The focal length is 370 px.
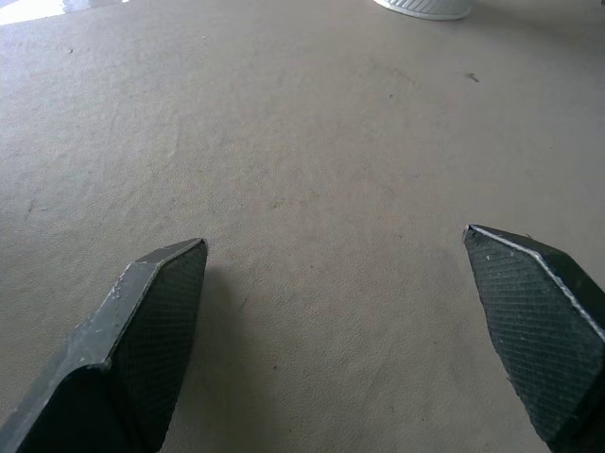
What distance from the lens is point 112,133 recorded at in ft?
0.435

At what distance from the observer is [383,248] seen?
0.379 feet

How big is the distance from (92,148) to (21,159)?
0.021m

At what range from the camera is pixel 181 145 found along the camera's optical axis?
133 millimetres

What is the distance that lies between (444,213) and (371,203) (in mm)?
26

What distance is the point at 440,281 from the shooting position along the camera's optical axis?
109 millimetres

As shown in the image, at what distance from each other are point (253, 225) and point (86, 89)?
0.095 meters

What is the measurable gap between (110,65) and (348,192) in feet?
0.390

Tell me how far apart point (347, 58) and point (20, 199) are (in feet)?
0.513

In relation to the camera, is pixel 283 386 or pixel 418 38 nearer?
pixel 283 386

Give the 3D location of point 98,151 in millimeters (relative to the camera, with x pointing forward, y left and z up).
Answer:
(126, 69, 27)

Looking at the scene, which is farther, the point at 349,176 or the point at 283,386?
the point at 349,176

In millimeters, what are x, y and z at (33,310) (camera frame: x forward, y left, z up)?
(91, 66, -20)

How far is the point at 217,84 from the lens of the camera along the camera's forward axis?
161 millimetres

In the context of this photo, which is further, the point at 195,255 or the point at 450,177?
the point at 450,177

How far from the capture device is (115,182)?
11.9cm

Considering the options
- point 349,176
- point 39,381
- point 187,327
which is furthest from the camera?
point 349,176

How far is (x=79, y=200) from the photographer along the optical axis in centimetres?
11.3

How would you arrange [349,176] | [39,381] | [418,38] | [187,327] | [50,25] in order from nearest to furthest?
[39,381]
[187,327]
[349,176]
[50,25]
[418,38]

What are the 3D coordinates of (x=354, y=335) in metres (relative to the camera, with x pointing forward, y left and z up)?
(0.097, -0.014, -0.028)

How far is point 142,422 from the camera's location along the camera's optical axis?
0.062 metres

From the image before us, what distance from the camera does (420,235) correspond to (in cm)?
12.0

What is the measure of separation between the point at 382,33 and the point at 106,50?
0.490ft
